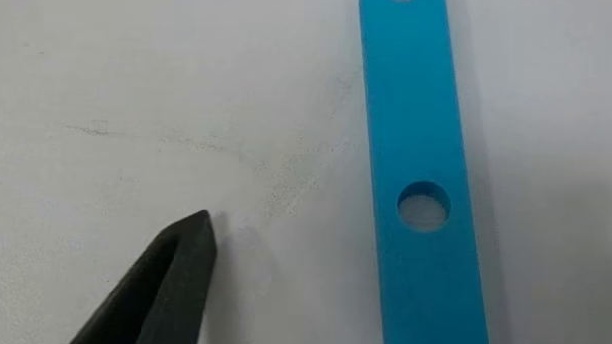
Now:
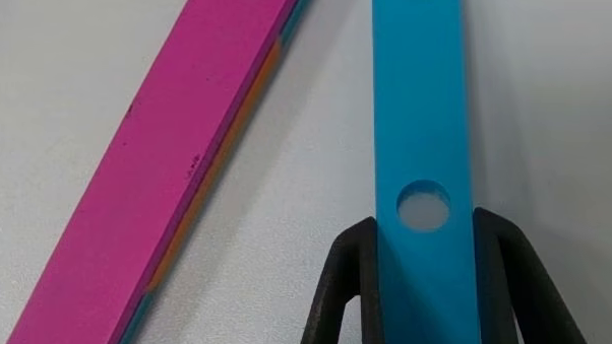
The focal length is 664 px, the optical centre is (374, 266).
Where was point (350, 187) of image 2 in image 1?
out of view
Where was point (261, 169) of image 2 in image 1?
out of view
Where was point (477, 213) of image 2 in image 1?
moved
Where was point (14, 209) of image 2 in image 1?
out of view
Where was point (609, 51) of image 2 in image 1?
out of view
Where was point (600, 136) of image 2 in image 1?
out of view
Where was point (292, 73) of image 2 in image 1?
out of view
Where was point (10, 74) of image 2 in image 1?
out of view
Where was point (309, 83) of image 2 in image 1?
out of view
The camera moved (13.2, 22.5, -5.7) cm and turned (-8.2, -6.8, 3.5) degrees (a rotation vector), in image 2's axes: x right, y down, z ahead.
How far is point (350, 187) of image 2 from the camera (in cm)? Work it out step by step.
Same point in image 1: out of view, so can't triangulate
Depth by eye ≈ 14.0 cm
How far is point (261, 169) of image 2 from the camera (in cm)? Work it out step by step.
Same point in image 1: out of view, so can't triangulate
Depth by eye ≈ 14.2 cm
